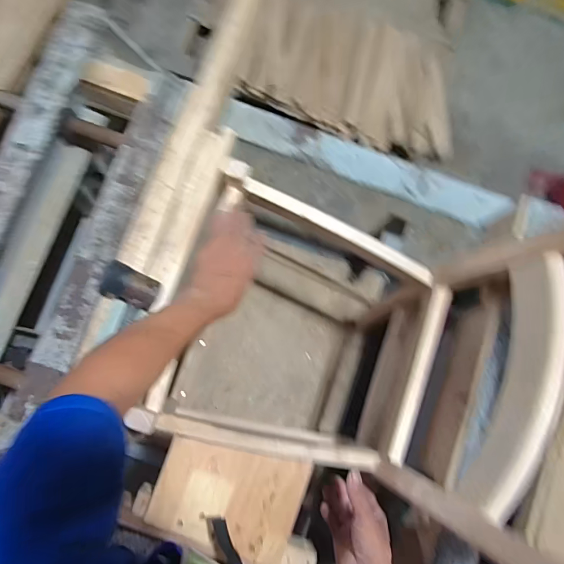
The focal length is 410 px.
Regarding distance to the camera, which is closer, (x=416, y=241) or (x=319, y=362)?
(x=319, y=362)

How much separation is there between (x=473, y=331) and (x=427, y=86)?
122.2cm

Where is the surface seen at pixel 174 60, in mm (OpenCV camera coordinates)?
(-438, -871, 1686)

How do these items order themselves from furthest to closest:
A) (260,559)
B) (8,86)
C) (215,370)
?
(215,370)
(8,86)
(260,559)

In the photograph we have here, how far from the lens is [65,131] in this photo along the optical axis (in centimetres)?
69.4

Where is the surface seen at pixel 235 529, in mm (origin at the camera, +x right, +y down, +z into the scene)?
(-72, 380, 579)

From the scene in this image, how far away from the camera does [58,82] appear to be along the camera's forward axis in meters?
0.68

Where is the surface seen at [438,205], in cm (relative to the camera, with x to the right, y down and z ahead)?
(30.9, -14.7, 87.8)

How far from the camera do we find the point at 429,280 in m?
0.72

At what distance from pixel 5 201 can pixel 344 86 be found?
4.174ft

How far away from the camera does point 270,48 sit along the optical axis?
1531 millimetres

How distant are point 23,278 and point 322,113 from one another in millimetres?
1182

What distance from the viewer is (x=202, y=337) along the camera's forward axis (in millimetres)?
1200

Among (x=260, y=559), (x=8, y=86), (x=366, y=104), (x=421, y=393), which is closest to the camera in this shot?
(x=260, y=559)

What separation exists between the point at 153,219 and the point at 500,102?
6.043 ft

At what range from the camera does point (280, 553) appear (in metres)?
0.57

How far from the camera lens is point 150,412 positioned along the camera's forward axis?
580mm

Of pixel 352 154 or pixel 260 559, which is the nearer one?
pixel 260 559

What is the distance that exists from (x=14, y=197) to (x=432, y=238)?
1.42m

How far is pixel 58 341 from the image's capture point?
59.0 cm

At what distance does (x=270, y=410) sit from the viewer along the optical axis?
1183 millimetres

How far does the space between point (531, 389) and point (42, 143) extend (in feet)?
2.58

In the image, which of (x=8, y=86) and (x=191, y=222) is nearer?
(x=191, y=222)
